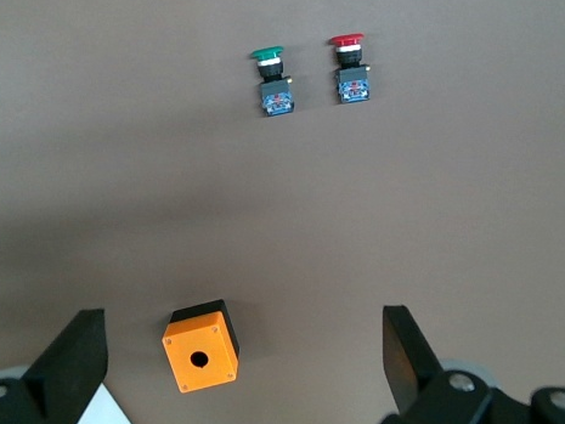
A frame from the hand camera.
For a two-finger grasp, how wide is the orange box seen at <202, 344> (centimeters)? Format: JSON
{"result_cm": 8.7}

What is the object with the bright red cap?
It is a push-button switch, the kind fitted to a control panel.

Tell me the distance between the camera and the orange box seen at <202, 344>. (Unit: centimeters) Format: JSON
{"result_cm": 57.5}

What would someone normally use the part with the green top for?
Switching or starting a machine

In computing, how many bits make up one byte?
Eight bits

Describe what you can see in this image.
Two push-button switches and an orange and black box with a round hole lie on a plain grey surface, with dark gripper fingers at the bottom corners.

